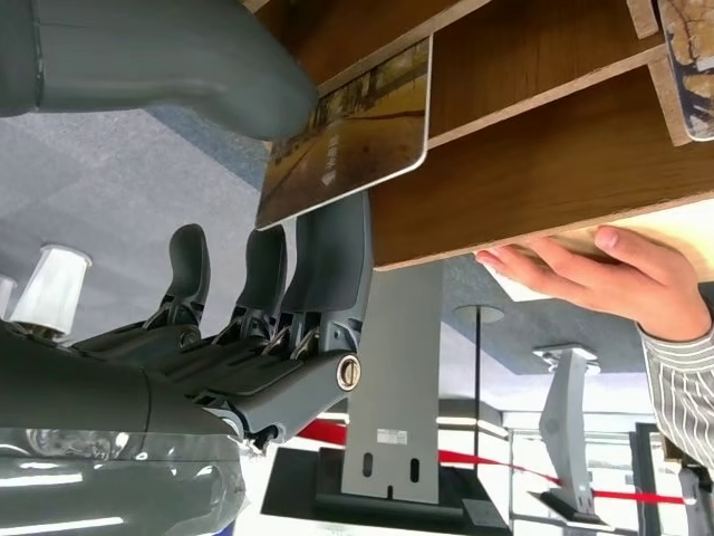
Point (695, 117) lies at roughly 8.1cm from the camera.
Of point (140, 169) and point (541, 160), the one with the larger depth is point (140, 169).
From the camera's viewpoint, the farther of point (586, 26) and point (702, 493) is point (702, 493).
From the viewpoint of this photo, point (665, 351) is 43.3cm away.
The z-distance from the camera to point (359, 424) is 95.3cm.
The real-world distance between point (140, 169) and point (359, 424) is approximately 117.8cm.
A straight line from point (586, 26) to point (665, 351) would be 42.4cm long.
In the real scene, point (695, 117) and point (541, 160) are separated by 5.0cm, point to point.
